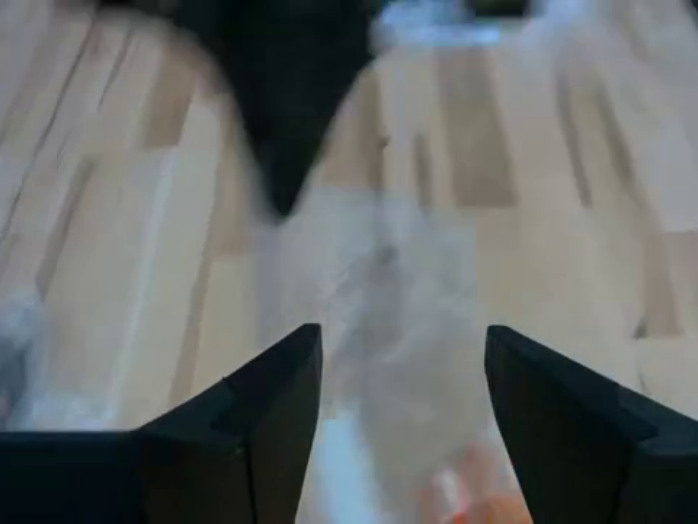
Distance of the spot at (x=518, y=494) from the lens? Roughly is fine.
24 centimeters.
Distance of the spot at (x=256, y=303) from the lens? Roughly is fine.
31 centimeters.
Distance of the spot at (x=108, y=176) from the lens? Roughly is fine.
39 centimeters.
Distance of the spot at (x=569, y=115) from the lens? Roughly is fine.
36 centimeters.
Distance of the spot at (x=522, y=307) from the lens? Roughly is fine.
29 centimeters.
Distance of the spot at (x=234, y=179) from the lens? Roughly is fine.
37 centimeters.
